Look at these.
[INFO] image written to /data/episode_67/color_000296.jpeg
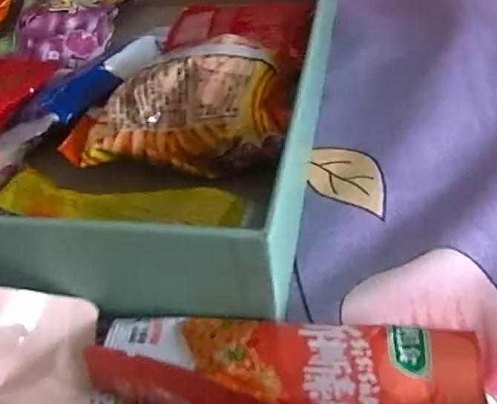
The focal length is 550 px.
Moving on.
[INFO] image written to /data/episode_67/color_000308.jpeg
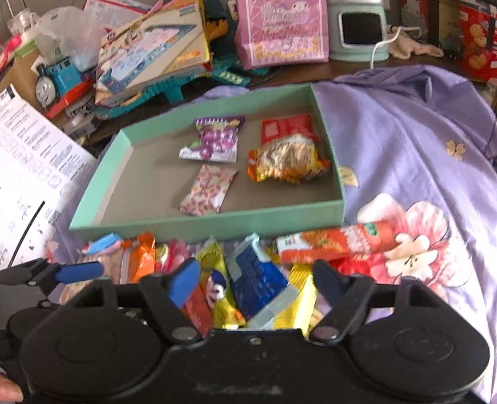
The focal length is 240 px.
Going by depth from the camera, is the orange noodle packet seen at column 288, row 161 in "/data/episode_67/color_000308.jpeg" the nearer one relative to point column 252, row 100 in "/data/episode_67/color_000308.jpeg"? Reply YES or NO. YES
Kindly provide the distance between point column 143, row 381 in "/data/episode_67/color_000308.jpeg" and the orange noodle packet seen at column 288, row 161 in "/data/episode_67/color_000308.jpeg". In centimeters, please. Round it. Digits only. 27
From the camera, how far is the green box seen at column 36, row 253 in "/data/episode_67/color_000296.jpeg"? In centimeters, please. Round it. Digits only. 17
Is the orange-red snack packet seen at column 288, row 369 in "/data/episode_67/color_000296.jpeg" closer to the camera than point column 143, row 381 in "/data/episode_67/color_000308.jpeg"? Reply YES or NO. NO
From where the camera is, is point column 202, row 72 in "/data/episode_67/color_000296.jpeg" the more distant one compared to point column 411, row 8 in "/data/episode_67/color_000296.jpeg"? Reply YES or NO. NO
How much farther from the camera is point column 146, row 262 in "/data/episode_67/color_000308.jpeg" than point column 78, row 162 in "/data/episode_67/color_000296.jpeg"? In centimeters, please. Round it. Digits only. 4
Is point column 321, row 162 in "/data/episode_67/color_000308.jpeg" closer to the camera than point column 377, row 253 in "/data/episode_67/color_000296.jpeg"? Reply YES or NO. NO
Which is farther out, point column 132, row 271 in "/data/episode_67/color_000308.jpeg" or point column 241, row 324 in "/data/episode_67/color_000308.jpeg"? point column 132, row 271 in "/data/episode_67/color_000308.jpeg"
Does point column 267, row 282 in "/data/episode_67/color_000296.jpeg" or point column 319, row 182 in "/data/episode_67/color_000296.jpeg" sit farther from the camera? point column 319, row 182 in "/data/episode_67/color_000296.jpeg"
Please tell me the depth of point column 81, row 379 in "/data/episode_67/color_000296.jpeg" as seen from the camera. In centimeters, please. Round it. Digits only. 16
